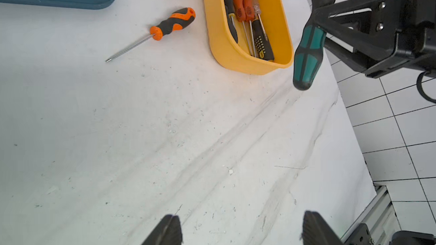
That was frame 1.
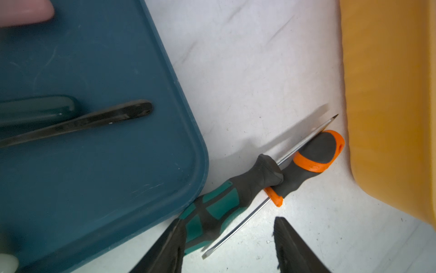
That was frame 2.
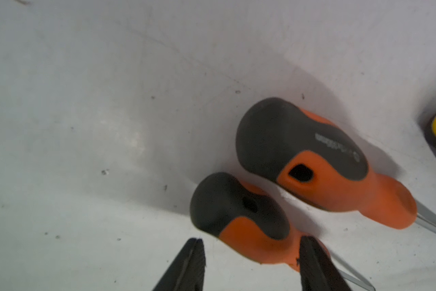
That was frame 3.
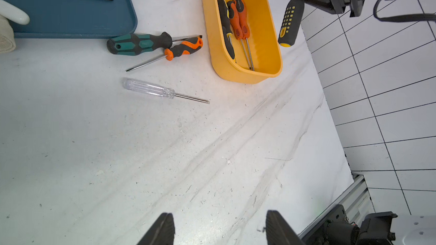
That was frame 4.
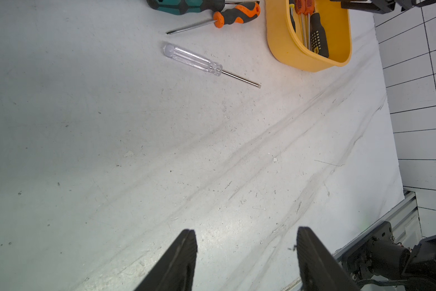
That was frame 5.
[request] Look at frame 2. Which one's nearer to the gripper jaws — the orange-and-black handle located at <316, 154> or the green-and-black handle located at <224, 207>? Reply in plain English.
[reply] Closer one's the green-and-black handle.
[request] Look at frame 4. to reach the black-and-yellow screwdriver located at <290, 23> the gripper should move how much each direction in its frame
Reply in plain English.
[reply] 10.5 cm to the right, 9.2 cm up and 21.1 cm forward.
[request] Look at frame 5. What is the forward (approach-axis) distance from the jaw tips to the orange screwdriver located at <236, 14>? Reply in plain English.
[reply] That'd be 25.1 cm.
